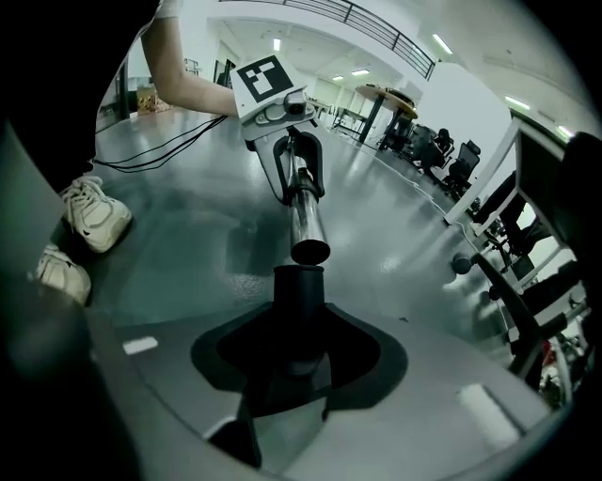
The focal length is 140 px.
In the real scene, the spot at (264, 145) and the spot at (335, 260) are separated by 207 mm, point to point.
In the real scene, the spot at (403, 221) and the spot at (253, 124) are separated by 476 mm, point to point.
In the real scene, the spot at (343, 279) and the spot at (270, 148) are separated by 221 mm, point to point.
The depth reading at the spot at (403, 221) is 405 mm.
